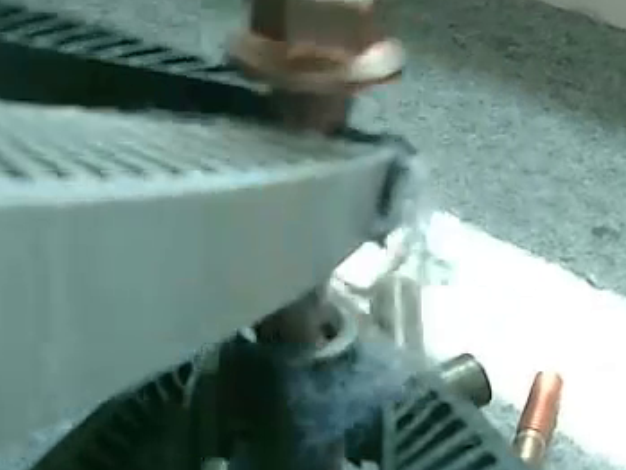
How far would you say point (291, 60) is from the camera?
89 millimetres

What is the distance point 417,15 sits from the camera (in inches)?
17.68

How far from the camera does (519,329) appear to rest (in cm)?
27.8

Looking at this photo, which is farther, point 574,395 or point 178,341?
point 574,395

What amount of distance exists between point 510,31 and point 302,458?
0.370 meters

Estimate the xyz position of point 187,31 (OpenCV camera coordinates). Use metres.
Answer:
(-0.066, -0.108, 0.425)

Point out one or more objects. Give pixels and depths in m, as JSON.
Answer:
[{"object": "dark cylindrical sleeve", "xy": [280, 461], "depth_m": 0.115}]

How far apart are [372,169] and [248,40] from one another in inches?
0.97

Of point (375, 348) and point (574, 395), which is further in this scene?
point (574, 395)

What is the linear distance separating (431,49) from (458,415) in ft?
1.127

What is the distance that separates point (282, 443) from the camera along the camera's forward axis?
0.374ft

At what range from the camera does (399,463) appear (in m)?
0.096

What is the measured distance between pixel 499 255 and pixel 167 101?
0.226 metres

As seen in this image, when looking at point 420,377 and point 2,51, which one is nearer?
point 2,51

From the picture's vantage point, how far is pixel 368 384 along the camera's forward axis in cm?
10.9

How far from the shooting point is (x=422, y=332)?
261 millimetres

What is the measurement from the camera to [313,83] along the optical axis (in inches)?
3.55

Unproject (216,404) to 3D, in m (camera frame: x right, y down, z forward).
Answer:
(-0.013, 0.023, 0.113)
